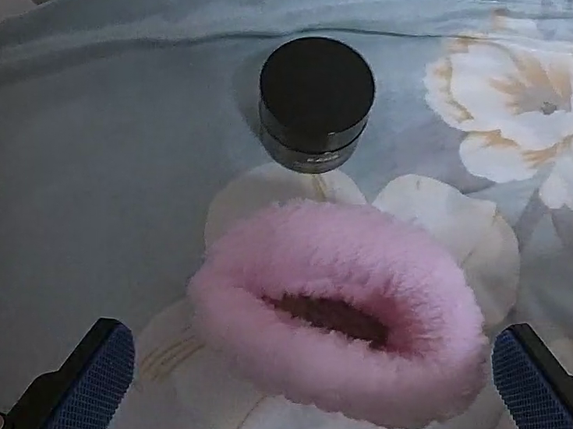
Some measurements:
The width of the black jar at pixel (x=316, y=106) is 1.4 inches.
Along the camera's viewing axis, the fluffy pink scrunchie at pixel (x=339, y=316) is 5.2 inches out.
